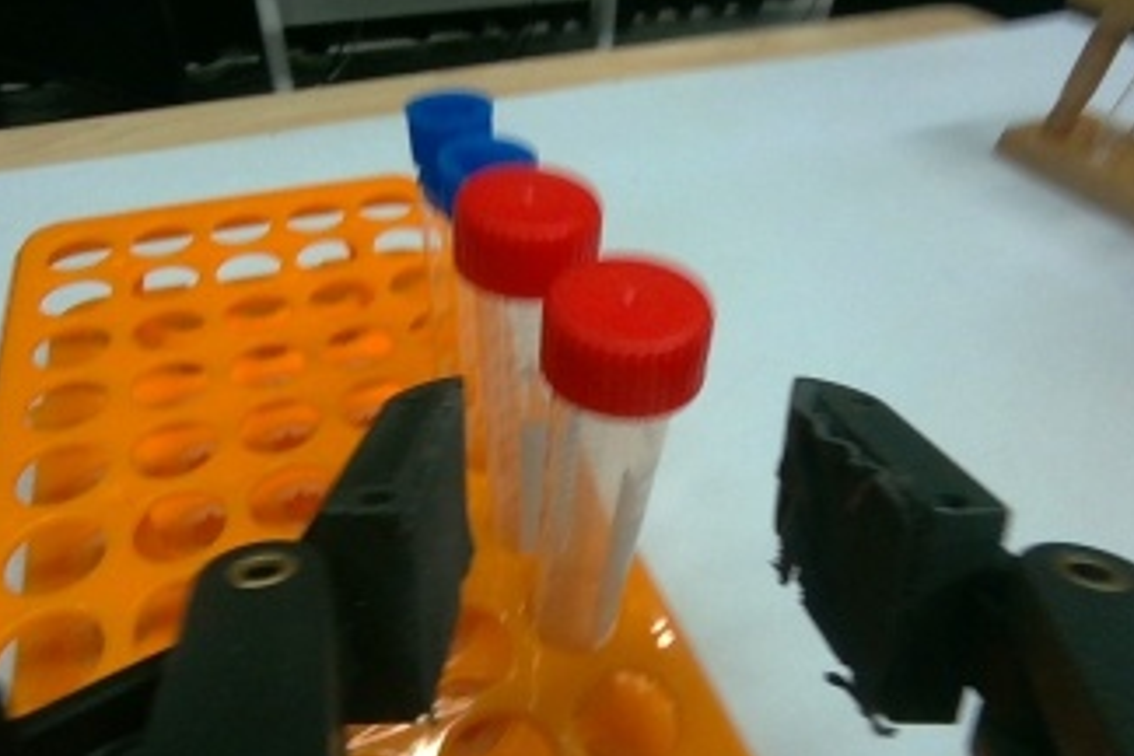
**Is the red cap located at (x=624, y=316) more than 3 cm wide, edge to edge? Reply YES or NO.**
NO

